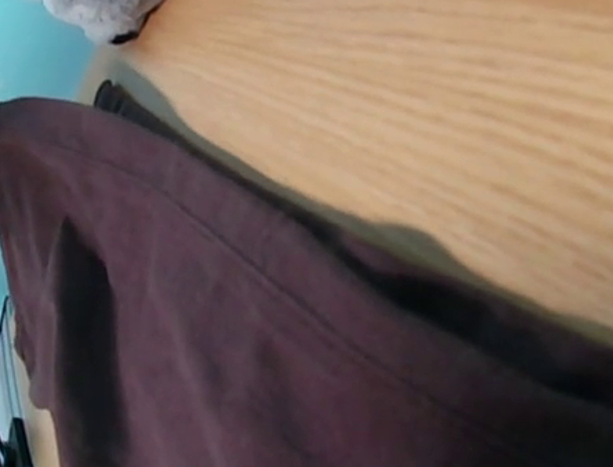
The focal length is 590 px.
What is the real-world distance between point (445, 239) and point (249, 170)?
0.333 ft

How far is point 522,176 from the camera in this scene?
0.123 metres

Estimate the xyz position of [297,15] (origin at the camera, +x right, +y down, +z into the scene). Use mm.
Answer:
(-5, -86, 221)

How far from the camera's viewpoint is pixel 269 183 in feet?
0.670

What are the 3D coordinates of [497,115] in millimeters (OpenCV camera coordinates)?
(45, -28, 132)

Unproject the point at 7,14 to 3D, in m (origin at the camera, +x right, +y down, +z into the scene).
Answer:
(-0.337, -0.238, 0.541)

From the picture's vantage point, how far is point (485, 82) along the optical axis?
13.8 cm

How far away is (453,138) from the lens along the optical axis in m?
0.142

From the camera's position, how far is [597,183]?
10.8 centimetres

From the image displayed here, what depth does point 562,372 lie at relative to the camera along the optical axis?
10.3 centimetres

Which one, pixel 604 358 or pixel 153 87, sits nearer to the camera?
pixel 604 358

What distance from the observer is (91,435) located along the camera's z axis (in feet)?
0.863

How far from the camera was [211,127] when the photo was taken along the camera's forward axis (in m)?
0.256

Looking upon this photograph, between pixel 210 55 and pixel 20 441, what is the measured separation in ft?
1.224

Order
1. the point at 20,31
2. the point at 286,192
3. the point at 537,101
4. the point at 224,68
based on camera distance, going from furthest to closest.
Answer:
the point at 20,31 → the point at 224,68 → the point at 286,192 → the point at 537,101

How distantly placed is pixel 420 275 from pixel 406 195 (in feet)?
0.076

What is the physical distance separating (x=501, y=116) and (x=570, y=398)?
68 mm

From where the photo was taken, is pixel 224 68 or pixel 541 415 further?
pixel 224 68

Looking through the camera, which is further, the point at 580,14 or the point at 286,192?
the point at 286,192

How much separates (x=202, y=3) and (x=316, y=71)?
15.3 centimetres

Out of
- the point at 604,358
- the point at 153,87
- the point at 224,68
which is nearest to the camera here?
the point at 604,358

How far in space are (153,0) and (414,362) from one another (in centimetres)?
33.4

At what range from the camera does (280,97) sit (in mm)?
215
